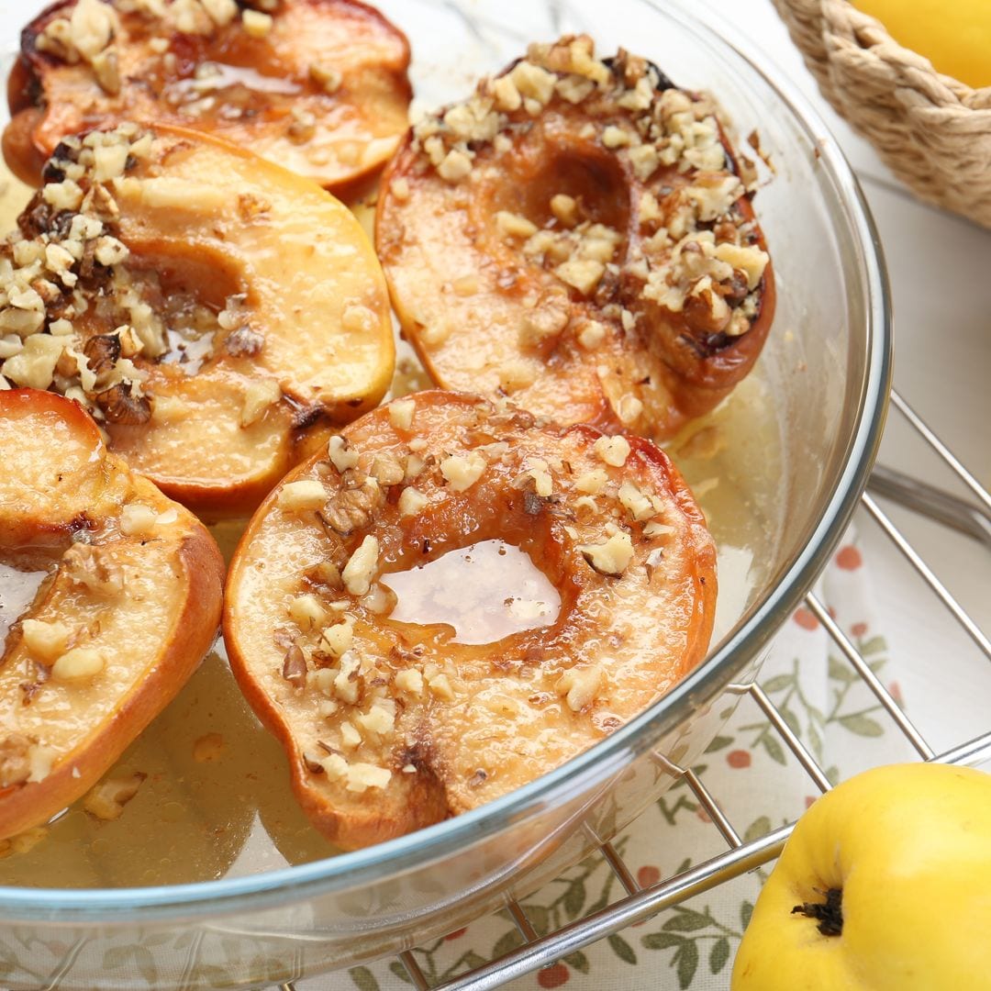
Find the true width of the baked quince half seen at x=426, y=677. Round it. -> 0.08 meters
The chopped walnut piece seen at x=112, y=796 — depth? Round it. -> 0.33 meters
Longest side of the chopped walnut piece seen at x=112, y=796 — how long? Round it. -> 0.01 meters
I want to know how far the baked quince half seen at x=426, y=677 is from the camera. Round it. -> 0.32 meters
